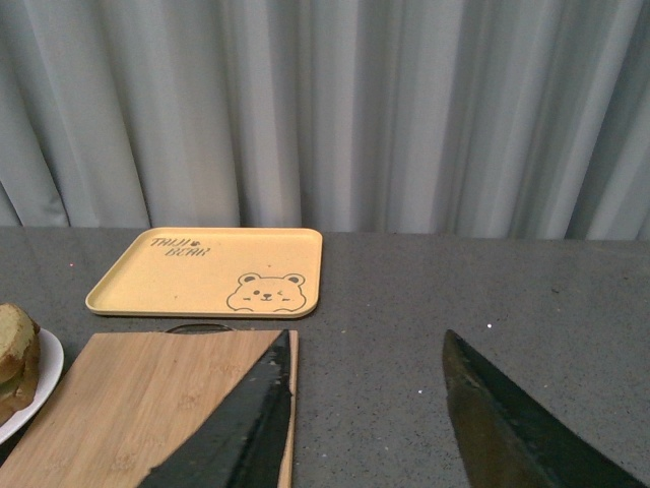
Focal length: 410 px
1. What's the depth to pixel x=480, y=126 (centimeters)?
65.9
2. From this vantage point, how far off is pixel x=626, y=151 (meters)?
0.631
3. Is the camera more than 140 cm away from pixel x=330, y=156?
no
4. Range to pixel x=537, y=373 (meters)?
0.441
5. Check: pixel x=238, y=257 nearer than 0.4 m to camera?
no
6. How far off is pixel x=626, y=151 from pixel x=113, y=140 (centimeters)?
81.8
